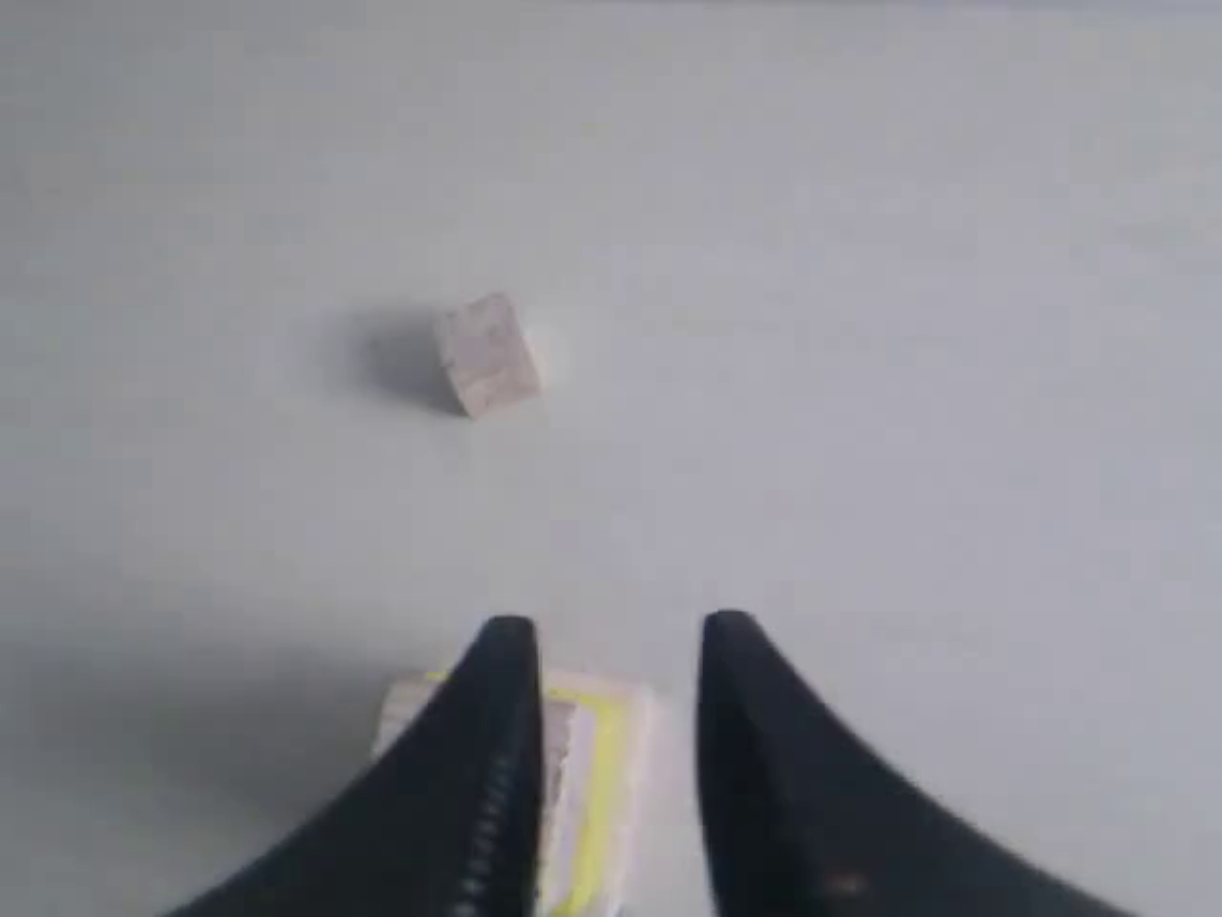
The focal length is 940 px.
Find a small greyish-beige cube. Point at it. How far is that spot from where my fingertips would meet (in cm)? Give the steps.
Where the fingertips would meet: at (619, 686), depth ≈ 12.0 cm
Small greyish-beige cube: at (485, 358), depth ≈ 43.9 cm
Forward = object depth − fingertip depth = 43.9 − 12.0 = 31.9 cm
Right of the fingertips ≈ -5.8 cm
Down from the fingertips ≈ -6.4 cm
Straight-line distance = √(forward² + right² + down²) = √(31.9² + (-5.8)² + (-6.4)²) = 33.0 cm
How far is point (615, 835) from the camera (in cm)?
34.3
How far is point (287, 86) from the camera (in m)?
0.560
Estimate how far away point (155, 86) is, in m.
0.569
